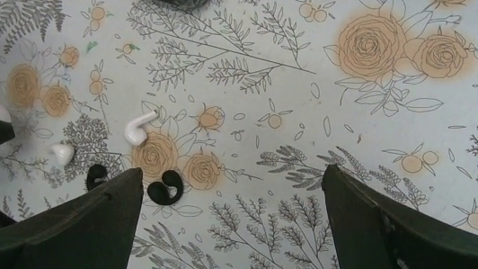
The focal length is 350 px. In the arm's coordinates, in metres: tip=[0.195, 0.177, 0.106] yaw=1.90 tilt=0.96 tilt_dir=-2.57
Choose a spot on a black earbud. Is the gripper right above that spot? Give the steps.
Black earbud: at (157, 190)
Spot straight below the gripper: (280, 165)
Offset right in the picture ~ -0.088 m
Offset up in the picture ~ -0.020 m
Picture right, in the arm's axes = (cos(yaw), sin(yaw)) = (cos(1.90), sin(1.90)) = (-0.323, 0.946)
Picture up, in the arm's axes = (-sin(yaw), cos(yaw)) = (-0.946, -0.323)
Move = offset right * picture right + offset up * picture up = -0.088 * (-0.323, 0.946) + (-0.020) * (-0.946, -0.323) = (0.047, -0.077) m
Goal = tip + move = (0.195, 0.177) + (0.047, -0.077) = (0.242, 0.100) m
Length of the move = sqrt(0.047**2 + (-0.077)**2) = 0.090 m
Lined up (within 0.02 m)? 0.090 >= 0.02, so no
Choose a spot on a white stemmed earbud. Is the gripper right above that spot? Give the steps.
White stemmed earbud: at (135, 135)
Spot straight below the gripper: (280, 165)
Offset right in the picture ~ -0.106 m
Offset up in the picture ~ 0.019 m
Picture right, in the arm's axes = (cos(yaw), sin(yaw)) = (cos(1.90), sin(1.90)) = (-0.323, 0.946)
Picture up, in the arm's axes = (-sin(yaw), cos(yaw)) = (-0.946, -0.323)
Move = offset right * picture right + offset up * picture up = -0.106 * (-0.323, 0.946) + 0.019 * (-0.946, -0.323) = (0.016, -0.106) m
Goal = tip + move = (0.195, 0.177) + (0.016, -0.106) = (0.211, 0.071) m
Length of the move = sqrt(0.016**2 + (-0.106)**2) = 0.107 m
Lined up (within 0.02 m)? 0.107 >= 0.02, so no
